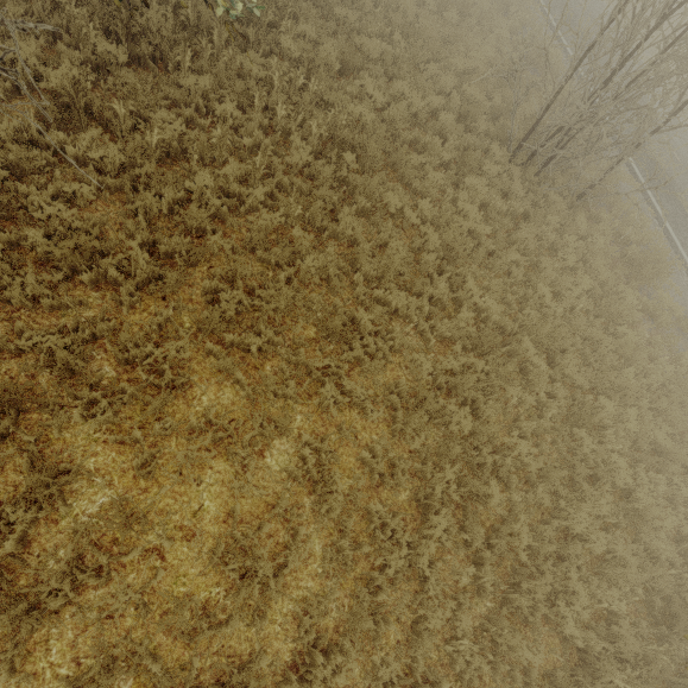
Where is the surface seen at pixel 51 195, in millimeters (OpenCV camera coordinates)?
(-4054, -2053, 5447)

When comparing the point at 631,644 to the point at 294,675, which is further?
the point at 631,644

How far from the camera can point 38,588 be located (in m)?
3.55

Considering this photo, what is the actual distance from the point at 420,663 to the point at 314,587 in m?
1.63

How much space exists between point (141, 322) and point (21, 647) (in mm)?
3465

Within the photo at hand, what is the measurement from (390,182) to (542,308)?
14.7 ft

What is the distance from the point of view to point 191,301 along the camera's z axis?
582 centimetres

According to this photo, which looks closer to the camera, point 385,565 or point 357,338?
point 385,565

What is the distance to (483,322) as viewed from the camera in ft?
25.9

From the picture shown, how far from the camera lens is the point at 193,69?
7387mm

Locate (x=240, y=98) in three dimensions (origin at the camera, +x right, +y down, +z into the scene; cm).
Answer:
(-199, -474, 752)

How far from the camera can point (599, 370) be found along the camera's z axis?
28.5ft

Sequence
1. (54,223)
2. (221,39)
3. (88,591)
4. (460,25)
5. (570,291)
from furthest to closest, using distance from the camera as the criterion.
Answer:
1. (460,25)
2. (570,291)
3. (221,39)
4. (54,223)
5. (88,591)

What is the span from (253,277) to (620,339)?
28.1 ft

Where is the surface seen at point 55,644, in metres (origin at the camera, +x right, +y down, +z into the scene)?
(-2.89, 3.02, 3.82)

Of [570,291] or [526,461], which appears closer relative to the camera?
[526,461]

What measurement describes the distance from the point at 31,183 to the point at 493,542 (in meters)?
8.69

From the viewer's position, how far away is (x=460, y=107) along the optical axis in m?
10.9

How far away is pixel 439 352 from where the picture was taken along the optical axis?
23.7 ft

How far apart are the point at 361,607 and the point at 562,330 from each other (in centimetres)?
658

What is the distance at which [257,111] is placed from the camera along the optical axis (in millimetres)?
7562

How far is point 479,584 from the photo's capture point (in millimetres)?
5539

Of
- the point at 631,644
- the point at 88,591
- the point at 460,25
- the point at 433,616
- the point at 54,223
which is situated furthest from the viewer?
the point at 460,25
